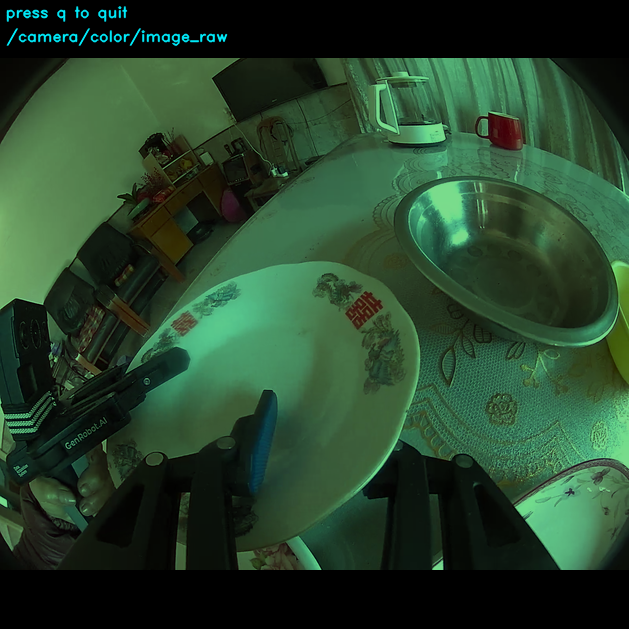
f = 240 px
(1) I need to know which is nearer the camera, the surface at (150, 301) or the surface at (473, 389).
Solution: The surface at (473, 389) is nearer the lens.
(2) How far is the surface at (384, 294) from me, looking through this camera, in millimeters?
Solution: Its depth is about 132 millimeters.
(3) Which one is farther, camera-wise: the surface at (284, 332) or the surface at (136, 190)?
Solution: The surface at (136, 190) lies farther out.
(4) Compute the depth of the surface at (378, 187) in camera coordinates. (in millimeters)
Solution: The depth is 280 millimeters.
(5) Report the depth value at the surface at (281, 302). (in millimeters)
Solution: I'd estimate 186 millimeters.
